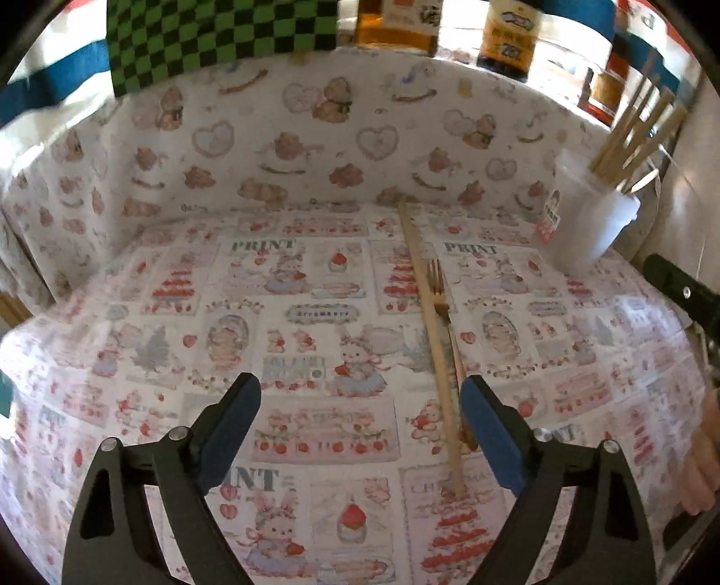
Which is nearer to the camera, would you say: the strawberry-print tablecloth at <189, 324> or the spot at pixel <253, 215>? The strawberry-print tablecloth at <189, 324>
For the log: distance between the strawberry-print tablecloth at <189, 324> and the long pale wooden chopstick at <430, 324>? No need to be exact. 15 centimeters
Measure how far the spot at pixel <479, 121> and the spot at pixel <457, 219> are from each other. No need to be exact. 10 centimeters
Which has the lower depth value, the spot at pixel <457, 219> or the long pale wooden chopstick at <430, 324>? The long pale wooden chopstick at <430, 324>
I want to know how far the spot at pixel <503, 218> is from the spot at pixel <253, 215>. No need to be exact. 26 centimeters
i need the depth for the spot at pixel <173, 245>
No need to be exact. 20 centimeters
